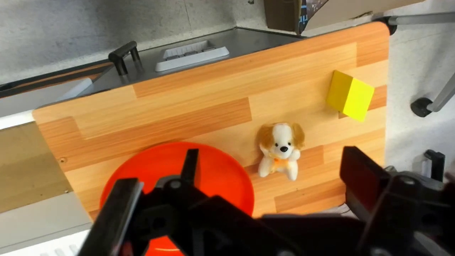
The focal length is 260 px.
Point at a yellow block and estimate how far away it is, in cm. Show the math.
Pixel: (349, 96)
Edges: (330, 88), (369, 104)
Size in the image = √((369 - 330)² + (104 - 88)²) = 42 px
Physical size ≈ 4.6 cm
Depth = focal length · physical size / size in the image = 260 · 4.6 / 42 = 28.5 cm
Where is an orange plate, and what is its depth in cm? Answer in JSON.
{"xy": [223, 180], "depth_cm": 32.6}
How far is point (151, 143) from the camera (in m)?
0.297
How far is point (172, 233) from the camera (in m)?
0.105
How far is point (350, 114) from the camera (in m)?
0.283
